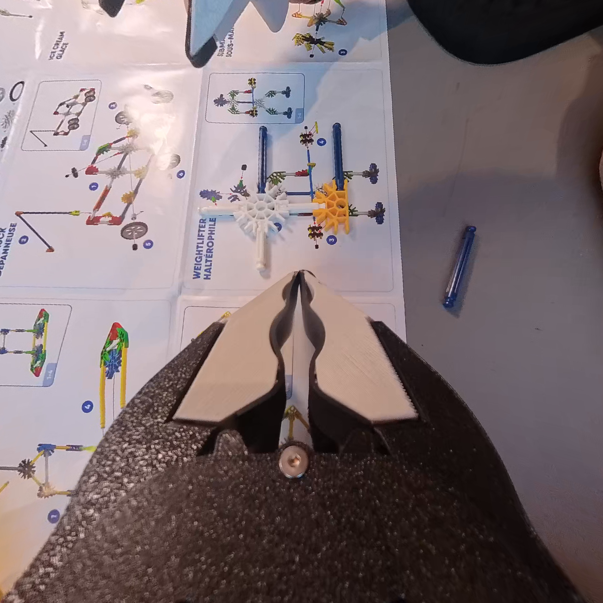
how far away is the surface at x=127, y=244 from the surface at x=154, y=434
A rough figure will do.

16 cm

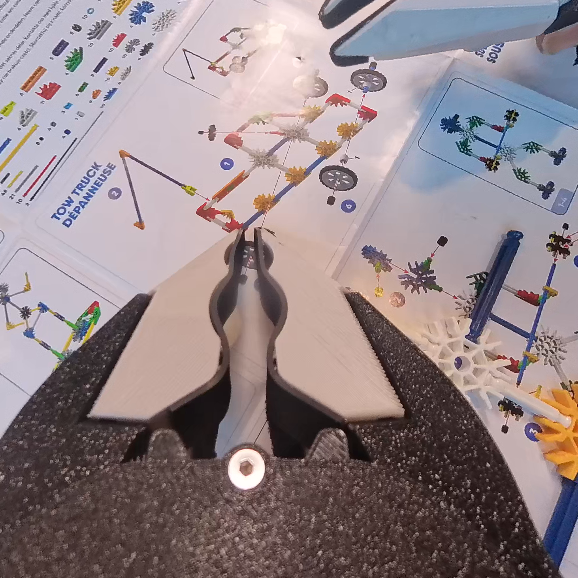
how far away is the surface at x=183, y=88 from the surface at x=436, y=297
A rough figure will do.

17 cm

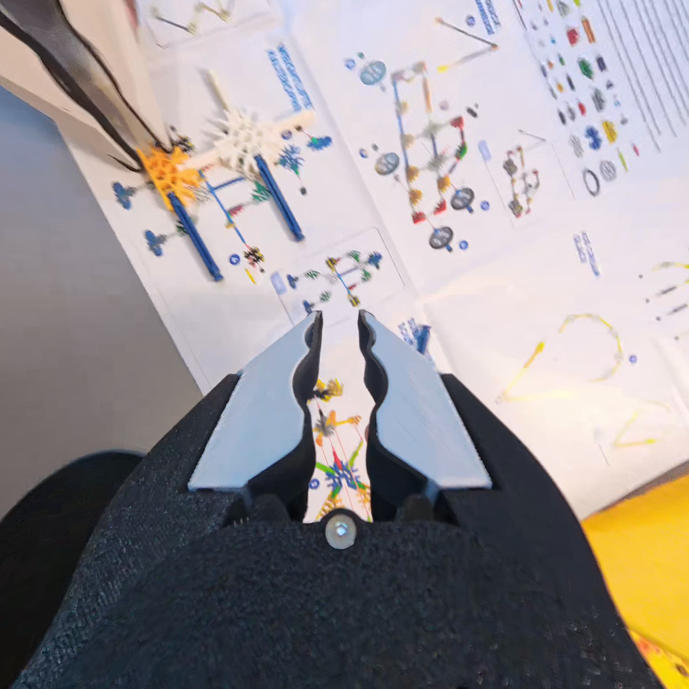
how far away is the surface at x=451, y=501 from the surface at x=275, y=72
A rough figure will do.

24 cm

